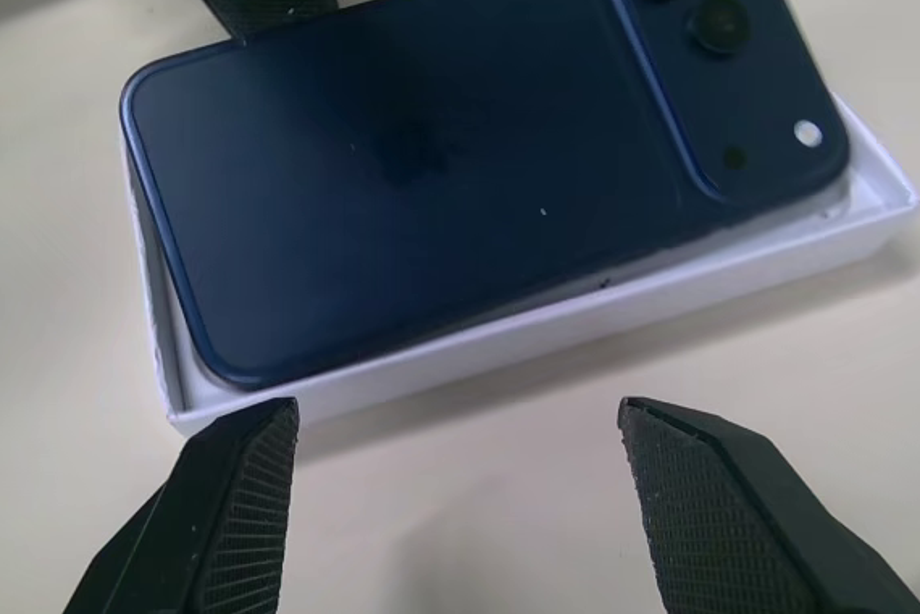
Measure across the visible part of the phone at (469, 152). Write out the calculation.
Actual size: about 16.6 cm
Endpoints: (159, 238), (811, 58)
Size in the image = sqrt((811 - 159)^2 + (238 - 58)^2) = 676 px
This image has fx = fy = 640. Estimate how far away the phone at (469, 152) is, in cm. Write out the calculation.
Depth = focal length * actual size / size in the image = 640 * 16.6 / 676 = 15.7 cm
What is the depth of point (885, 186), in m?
0.154
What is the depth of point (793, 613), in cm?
6.0
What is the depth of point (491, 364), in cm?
14.5
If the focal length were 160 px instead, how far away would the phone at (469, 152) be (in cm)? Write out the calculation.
Depth = focal length * actual size / size in the image = 160 * 16.6 / 676 = 3.9 cm
